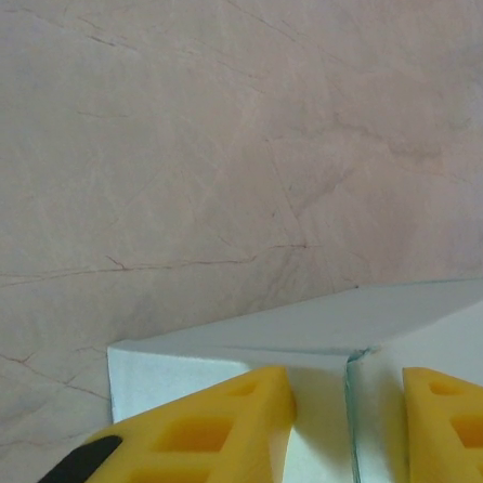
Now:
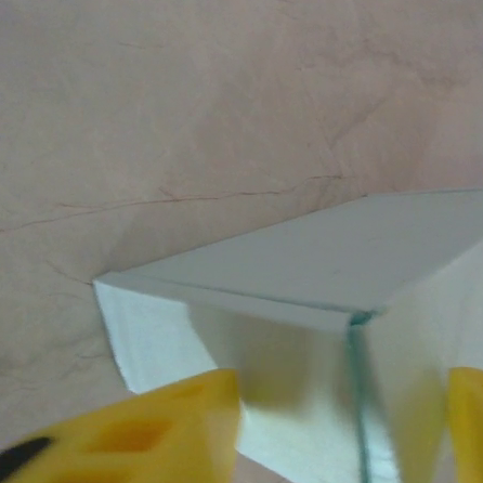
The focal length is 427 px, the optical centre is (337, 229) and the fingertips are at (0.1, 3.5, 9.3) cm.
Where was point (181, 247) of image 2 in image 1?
[127, 319]
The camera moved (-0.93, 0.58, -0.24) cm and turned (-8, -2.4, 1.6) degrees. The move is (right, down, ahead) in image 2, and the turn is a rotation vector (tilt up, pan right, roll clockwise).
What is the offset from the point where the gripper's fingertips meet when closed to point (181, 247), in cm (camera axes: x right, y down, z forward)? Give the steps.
Same point in image 1: (127, 319)
Lens distortion: small
Without the rotation = (127, 319) rotated by (8, 2.4, -1.6) degrees = (154, 262)
Parallax in x = 154 - 181 = -27 px
Pixels from centre = 154 - 337 = -183 px
Depth = (focal length * move right - pixels from centre * move ahead) / parallax = (427 * (-0.93) - (-183) * (-0.24)) / (-27) = (-397.11 - 43.92) / (-27) = -441.03 / (-27) = 16.3 cm
Right of the camera = (x - centre x) * depth / focal length = (181 - 337) * 16.3 / 427 = -6.0 cm
Down from the camera = (y - centre y) * depth / focal length = (247 - 229) * 16.3 / 427 = 0.7 cm
Offset = (right, down, depth) - fingertips = (-6.0, 0.7, 16.3) - (0.1, 3.5, 9.3) = (-6.1, -2.8, 7.0) cm
Between the fingers? no
